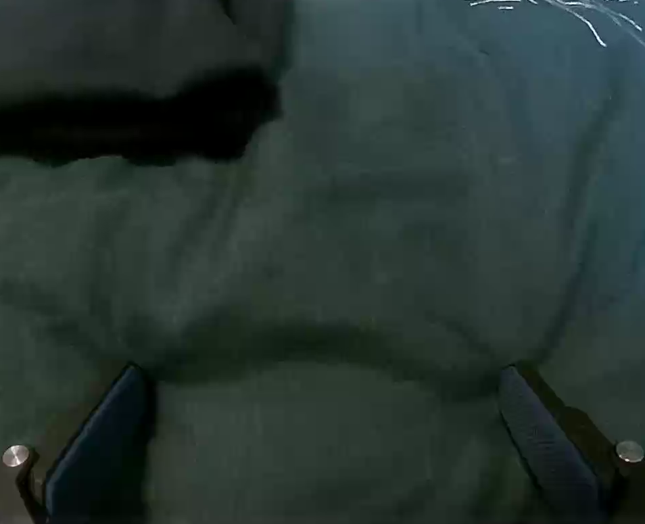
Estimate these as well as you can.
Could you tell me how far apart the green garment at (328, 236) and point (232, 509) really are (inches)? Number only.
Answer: 2.8
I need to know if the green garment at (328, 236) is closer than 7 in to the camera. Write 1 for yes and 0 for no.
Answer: 1
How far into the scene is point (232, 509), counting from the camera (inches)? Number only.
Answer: 3.1
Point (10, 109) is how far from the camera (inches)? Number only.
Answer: 4.4
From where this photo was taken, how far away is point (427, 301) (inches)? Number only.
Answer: 3.9
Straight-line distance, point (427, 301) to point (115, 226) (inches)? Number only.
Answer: 3.4
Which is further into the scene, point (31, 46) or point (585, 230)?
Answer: point (31, 46)
